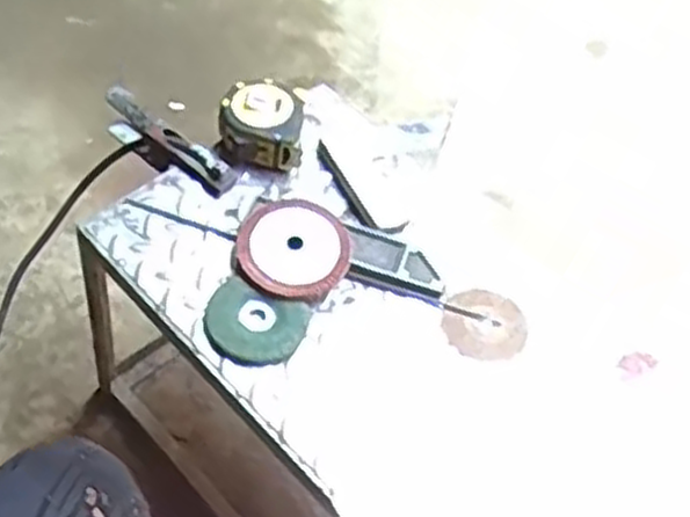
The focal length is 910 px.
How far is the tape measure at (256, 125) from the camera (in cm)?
84.6
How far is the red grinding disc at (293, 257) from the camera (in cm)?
78.3
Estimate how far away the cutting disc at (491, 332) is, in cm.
77.2
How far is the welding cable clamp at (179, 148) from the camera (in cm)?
87.1
